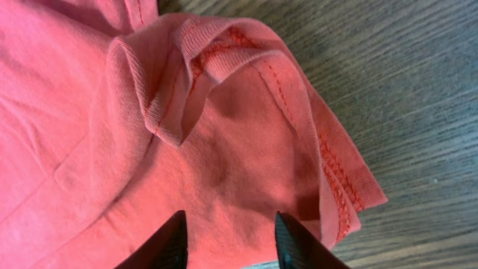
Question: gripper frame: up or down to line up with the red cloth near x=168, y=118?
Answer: up

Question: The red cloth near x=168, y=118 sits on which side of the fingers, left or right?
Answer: left

